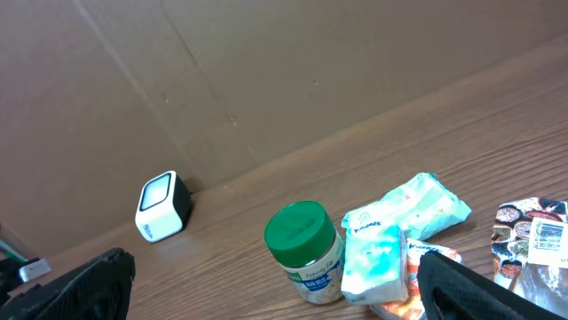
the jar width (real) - 0.061m
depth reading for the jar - 0.254m
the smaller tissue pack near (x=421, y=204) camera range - 0.298m
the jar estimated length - 0.101m
